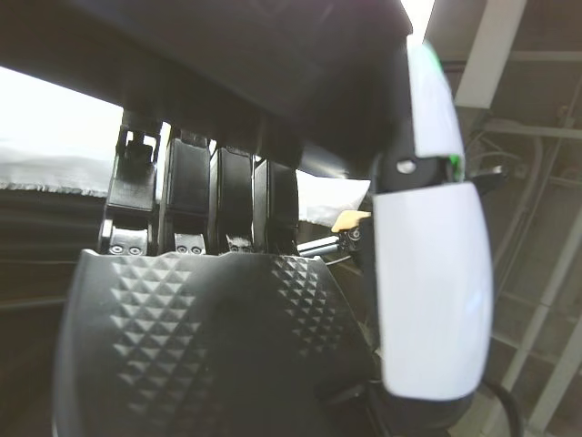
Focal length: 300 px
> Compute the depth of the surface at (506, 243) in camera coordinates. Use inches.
79.2 in
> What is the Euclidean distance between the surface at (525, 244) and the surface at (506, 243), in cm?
15.8 cm
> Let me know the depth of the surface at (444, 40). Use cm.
172.0 cm
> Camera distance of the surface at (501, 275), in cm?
204.1 cm
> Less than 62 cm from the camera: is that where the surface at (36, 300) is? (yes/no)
yes
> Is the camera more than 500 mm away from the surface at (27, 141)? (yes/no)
no
